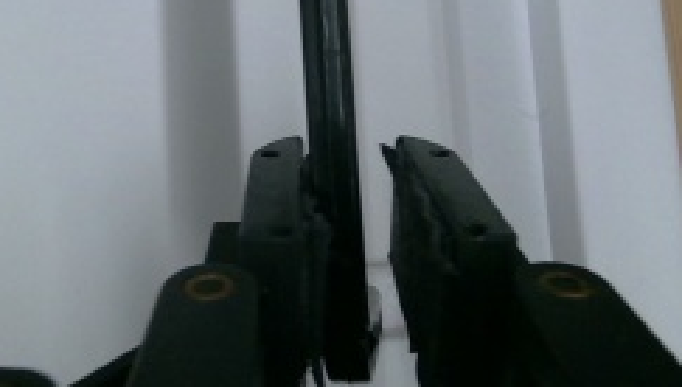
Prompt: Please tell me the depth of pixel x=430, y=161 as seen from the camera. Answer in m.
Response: The depth is 0.096 m.

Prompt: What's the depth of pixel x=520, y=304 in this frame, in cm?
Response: Estimated at 7.2 cm.

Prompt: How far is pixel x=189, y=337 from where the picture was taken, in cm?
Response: 6.3 cm.

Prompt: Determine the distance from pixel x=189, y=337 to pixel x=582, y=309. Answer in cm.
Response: Looks like 4.3 cm.

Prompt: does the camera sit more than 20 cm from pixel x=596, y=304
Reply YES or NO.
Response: NO

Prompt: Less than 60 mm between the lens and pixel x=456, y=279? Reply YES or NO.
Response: NO

